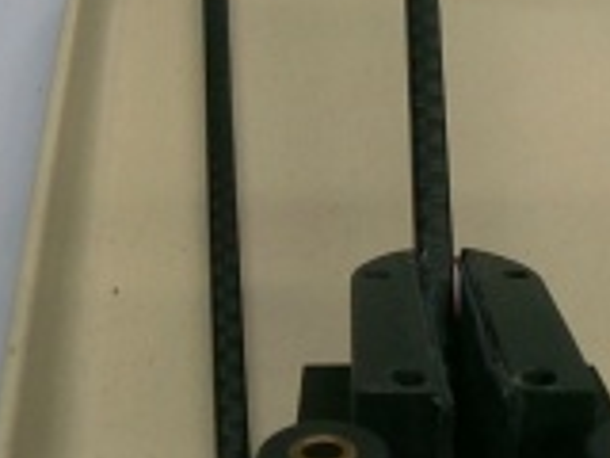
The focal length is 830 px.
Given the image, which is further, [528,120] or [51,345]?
[528,120]

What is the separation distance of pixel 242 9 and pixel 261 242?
0.071 meters

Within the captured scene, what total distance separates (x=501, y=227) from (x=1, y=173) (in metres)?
0.098

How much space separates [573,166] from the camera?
0.173 m

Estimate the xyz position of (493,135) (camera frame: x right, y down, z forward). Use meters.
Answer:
(0.041, -0.020, 0.178)

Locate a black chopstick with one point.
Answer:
[417,47]

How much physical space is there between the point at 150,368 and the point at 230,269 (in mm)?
23

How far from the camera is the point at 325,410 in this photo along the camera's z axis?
8.5 cm

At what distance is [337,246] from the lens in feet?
0.506

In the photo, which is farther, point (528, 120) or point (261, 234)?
point (528, 120)

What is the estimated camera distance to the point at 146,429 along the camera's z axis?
12.7 cm

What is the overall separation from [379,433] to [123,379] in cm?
6.8

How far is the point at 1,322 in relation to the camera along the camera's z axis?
142mm

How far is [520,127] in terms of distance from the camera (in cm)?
18.0

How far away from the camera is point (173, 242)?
0.152 meters

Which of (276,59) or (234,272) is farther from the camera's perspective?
(276,59)

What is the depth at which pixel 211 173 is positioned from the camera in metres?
0.162

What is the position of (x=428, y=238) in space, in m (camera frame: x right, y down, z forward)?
(0.015, 0.001, 0.102)
